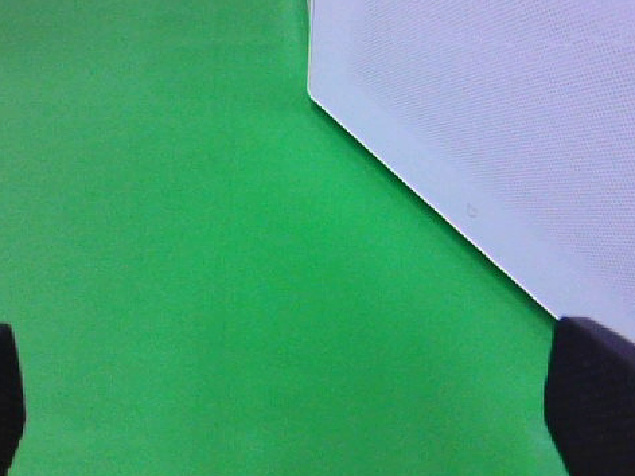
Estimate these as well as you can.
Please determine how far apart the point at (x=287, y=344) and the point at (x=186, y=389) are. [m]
0.064 metres

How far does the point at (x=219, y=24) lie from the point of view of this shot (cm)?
60.9 centimetres

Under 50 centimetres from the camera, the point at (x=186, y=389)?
yes

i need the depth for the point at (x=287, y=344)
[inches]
15.8 inches

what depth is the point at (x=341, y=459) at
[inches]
14.2 inches

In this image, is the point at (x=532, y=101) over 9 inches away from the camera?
yes

